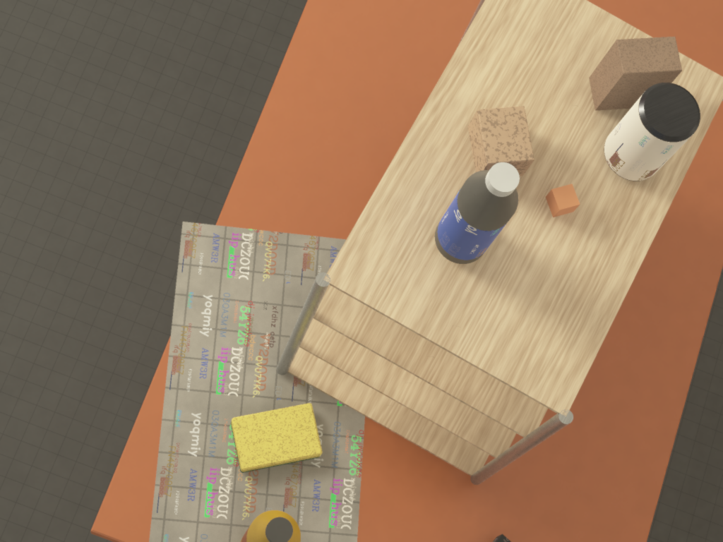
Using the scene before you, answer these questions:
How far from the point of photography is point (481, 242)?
1.48 metres

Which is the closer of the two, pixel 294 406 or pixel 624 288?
pixel 624 288

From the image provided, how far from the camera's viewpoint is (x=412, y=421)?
6.244 ft

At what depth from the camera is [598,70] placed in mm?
1607

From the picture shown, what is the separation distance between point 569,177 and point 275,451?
20.80 inches

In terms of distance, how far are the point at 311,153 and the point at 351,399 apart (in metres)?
0.34

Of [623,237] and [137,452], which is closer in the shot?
[623,237]

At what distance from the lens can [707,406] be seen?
109.86 inches

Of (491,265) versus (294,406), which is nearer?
(491,265)

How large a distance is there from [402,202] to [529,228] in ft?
0.46

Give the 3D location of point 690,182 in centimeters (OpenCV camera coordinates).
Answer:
(46.3, -12.5, 207.4)

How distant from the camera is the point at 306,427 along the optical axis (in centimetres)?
186.0

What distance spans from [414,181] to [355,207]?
1.378 ft

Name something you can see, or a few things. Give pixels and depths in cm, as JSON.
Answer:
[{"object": "sponge", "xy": [276, 437], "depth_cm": 185.0}]

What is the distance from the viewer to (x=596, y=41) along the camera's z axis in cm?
165.4

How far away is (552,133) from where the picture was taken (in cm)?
161.1

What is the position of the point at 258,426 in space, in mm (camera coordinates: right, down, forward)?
(-130, 196, 1851)

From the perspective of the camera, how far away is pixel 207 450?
6.089 ft
